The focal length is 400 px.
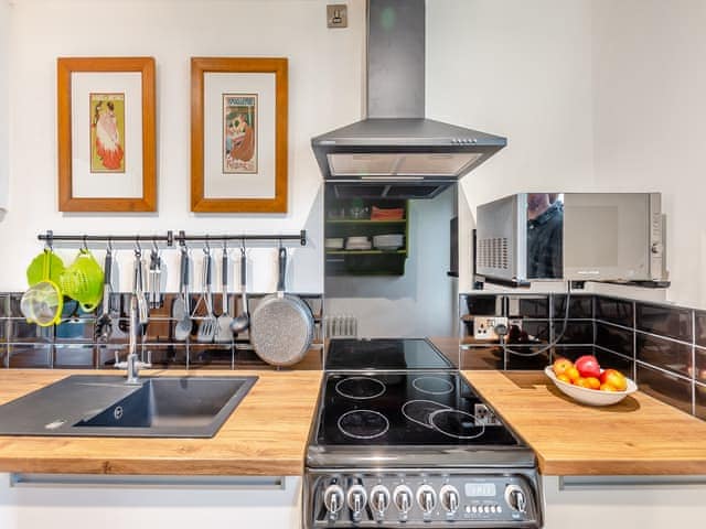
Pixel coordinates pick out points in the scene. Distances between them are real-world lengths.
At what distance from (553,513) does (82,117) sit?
2.05 metres

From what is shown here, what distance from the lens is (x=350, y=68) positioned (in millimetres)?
1587

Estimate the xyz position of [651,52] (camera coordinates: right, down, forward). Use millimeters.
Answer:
(986, -702, 1308)

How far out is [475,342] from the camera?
5.20 ft

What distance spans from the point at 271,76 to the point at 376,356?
1193mm

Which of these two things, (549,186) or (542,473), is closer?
(542,473)

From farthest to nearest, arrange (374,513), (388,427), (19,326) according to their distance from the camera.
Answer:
1. (19,326)
2. (388,427)
3. (374,513)

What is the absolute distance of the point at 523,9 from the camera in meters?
1.59

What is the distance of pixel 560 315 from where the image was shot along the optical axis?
5.18 feet

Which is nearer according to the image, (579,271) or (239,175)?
(579,271)

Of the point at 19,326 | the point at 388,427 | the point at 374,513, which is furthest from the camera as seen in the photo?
the point at 19,326

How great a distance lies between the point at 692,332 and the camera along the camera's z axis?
1.15 meters

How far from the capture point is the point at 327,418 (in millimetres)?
1151

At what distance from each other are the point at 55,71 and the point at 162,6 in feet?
1.65

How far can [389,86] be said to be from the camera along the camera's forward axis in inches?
53.1

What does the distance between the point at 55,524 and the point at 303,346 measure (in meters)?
0.83

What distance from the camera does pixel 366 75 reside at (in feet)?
4.49

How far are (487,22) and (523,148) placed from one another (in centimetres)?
52

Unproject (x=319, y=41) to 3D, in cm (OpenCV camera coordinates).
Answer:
(-13, -89, 158)

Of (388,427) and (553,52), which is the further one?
(553,52)

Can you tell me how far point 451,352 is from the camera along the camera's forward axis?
1.61 meters

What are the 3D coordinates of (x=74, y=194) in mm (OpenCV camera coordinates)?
(-1110, -279, 1577)

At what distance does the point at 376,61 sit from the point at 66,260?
1432 mm
